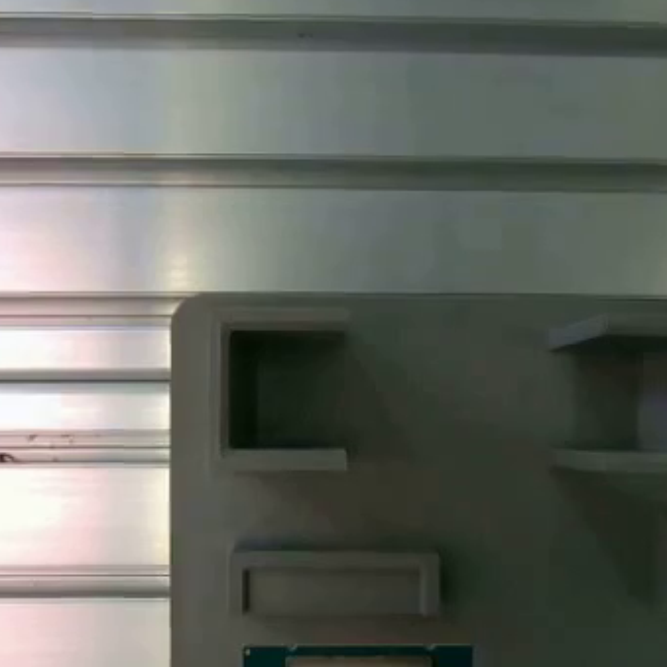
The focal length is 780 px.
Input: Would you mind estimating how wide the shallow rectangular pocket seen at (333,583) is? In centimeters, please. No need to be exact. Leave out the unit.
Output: 2
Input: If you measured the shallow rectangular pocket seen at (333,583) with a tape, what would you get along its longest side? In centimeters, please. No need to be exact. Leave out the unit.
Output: 6
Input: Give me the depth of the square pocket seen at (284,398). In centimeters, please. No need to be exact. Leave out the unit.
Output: 22
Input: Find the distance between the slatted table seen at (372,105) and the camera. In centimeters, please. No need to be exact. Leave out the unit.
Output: 22
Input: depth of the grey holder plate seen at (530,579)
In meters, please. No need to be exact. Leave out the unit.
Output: 0.23
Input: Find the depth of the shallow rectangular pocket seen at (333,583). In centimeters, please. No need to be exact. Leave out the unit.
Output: 21
